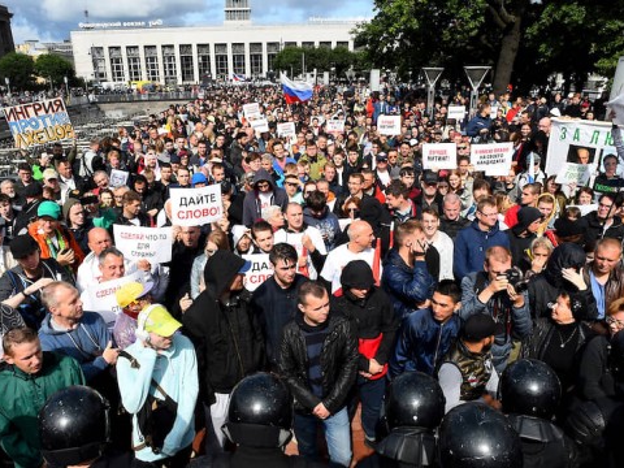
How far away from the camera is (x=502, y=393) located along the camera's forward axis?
2297 millimetres

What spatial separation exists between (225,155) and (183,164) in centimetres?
270

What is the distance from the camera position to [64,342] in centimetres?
321

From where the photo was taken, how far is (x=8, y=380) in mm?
2671

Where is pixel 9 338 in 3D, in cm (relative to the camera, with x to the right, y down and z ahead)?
(-174, 60, 260)

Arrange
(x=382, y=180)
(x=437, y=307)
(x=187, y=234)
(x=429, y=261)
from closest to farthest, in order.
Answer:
(x=437, y=307) → (x=429, y=261) → (x=187, y=234) → (x=382, y=180)

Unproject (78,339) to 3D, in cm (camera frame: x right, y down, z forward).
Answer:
(-168, 76, 328)

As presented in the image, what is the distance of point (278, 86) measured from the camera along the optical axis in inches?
2175

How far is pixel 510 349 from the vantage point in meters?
3.67

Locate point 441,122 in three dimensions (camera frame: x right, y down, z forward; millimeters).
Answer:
(5178, -4476, 19150)

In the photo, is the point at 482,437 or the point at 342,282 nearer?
the point at 482,437

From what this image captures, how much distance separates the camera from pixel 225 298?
322 centimetres

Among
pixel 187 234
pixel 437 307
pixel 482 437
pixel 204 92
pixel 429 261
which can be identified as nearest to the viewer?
pixel 482 437

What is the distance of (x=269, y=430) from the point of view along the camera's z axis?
6.27 ft

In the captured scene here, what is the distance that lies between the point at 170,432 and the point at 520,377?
206 cm

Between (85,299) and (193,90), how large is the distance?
53.4 metres

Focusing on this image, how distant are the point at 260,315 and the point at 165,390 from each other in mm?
979

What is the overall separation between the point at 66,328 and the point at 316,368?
5.90 ft

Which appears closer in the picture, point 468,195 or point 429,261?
point 429,261

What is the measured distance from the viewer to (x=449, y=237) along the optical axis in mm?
5261

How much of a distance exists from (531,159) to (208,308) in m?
7.44

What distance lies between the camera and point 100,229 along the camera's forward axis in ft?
14.8

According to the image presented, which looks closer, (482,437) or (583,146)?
(482,437)
